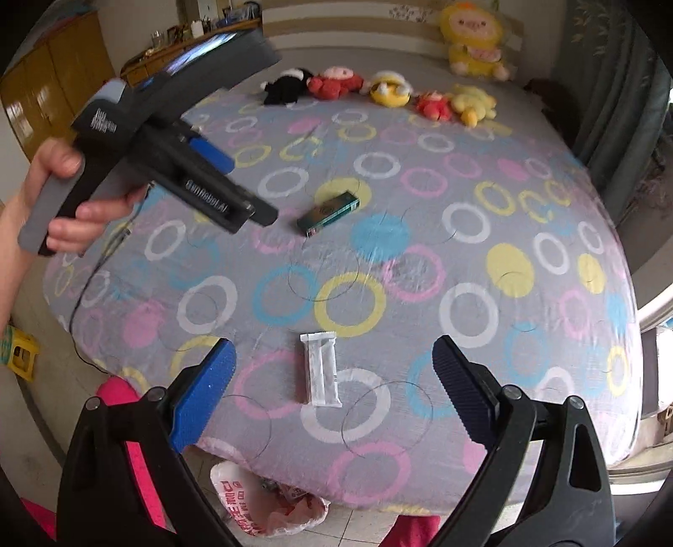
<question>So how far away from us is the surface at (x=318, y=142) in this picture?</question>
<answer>61.2 centimetres</answer>
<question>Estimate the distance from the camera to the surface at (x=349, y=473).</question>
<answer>25.6 centimetres</answer>
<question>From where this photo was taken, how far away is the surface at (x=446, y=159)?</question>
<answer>56.5 centimetres</answer>
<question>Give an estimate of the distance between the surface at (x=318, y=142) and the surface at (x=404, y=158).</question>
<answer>22.3 centimetres</answer>
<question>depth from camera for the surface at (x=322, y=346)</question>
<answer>33.7 centimetres</answer>
